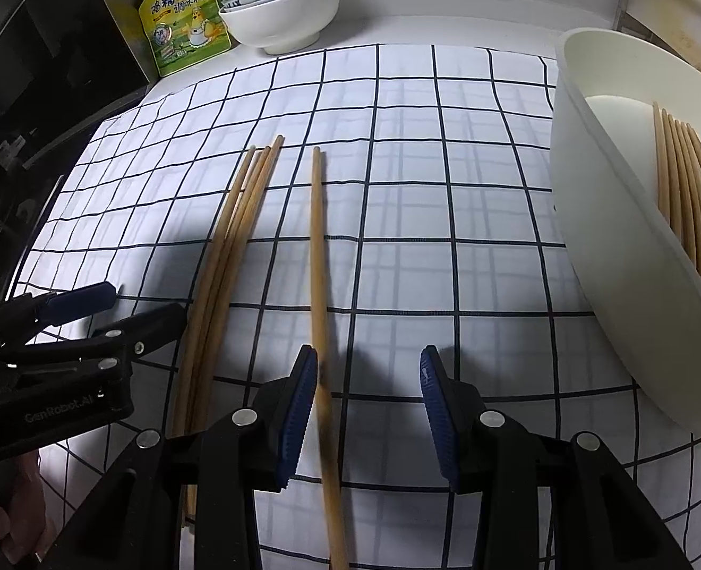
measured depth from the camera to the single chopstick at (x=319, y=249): 6.6 in
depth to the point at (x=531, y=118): 7.5 in
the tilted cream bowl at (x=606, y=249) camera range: 3.7 in
